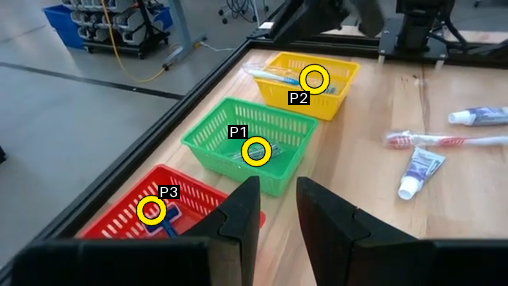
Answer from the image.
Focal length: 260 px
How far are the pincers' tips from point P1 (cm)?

25.7 cm, roughly.

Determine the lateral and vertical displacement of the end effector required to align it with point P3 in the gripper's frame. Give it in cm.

13.6 cm to the left and 12.2 cm down in the tool frame.

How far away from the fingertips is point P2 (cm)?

Estimated at 40.4 cm.

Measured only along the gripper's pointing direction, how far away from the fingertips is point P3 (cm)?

Approx. 16.3 cm.

